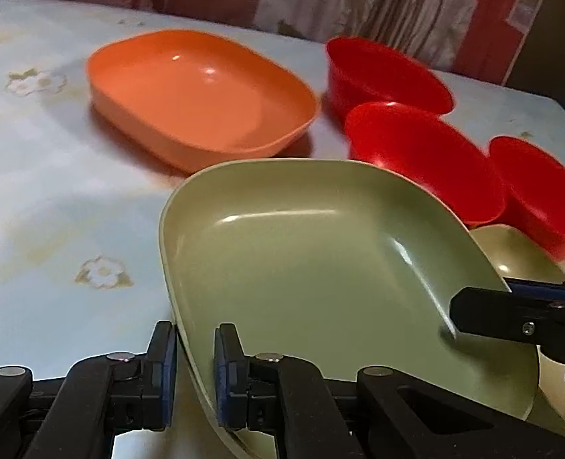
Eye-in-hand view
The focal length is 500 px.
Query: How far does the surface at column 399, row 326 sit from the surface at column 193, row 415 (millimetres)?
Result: 95 mm
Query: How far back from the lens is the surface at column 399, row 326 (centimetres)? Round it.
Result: 21 cm
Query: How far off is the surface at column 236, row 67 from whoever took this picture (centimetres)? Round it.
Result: 39 cm
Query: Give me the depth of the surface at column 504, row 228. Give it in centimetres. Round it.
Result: 31 cm
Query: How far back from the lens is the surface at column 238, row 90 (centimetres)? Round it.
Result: 38 cm
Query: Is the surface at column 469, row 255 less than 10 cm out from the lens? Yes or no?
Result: No
